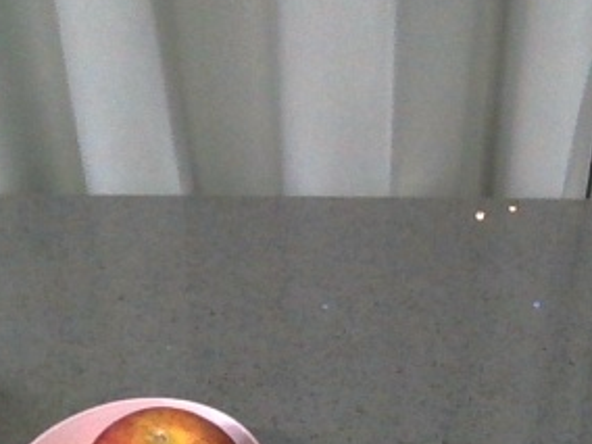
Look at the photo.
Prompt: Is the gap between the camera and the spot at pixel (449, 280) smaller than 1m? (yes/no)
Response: yes

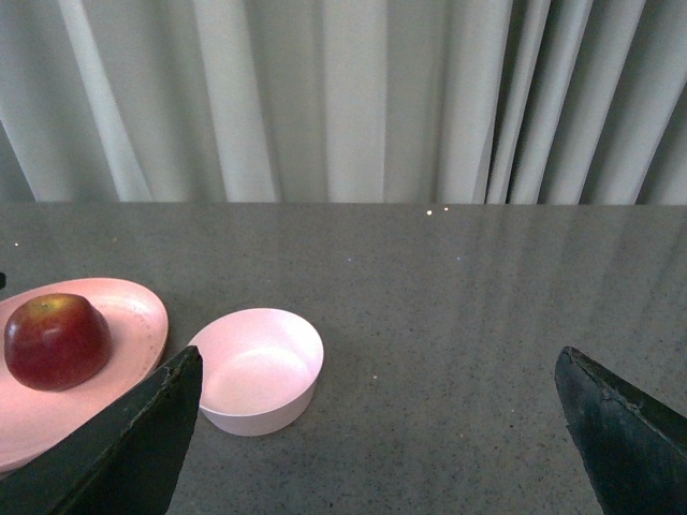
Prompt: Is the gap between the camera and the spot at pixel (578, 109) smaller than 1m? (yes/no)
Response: yes

